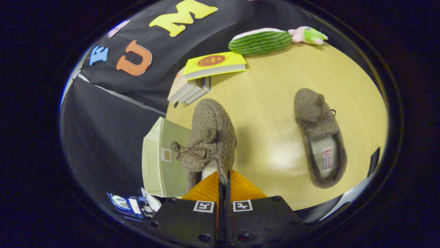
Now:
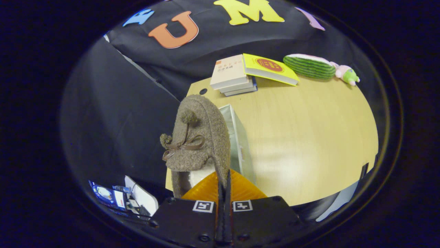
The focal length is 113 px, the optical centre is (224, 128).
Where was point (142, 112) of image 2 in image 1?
[140, 132]
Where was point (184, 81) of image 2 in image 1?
[164, 98]
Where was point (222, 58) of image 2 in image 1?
[180, 69]
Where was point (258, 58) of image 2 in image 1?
[201, 58]
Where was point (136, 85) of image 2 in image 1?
[128, 111]
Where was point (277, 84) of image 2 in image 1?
[227, 76]
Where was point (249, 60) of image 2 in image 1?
[189, 66]
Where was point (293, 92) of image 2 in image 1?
[243, 78]
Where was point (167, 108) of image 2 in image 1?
hidden
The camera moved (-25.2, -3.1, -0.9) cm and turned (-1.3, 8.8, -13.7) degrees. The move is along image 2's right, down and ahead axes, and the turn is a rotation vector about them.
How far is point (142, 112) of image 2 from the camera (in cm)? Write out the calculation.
In image 1: (140, 132)
Lens distortion: too large to triangulate
Depth by eye: about 75.2 cm
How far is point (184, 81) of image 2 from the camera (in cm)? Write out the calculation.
In image 1: (164, 98)
Lens distortion: too large to triangulate
Depth by eye: about 77.8 cm
